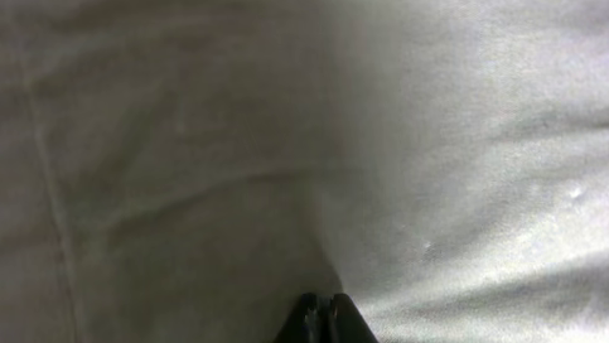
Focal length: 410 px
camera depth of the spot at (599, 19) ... 12.2cm
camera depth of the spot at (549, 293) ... 12.1cm
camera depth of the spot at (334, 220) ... 11.6cm
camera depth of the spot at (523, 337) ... 11.9cm
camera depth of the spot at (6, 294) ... 10.4cm
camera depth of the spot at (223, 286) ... 10.8cm
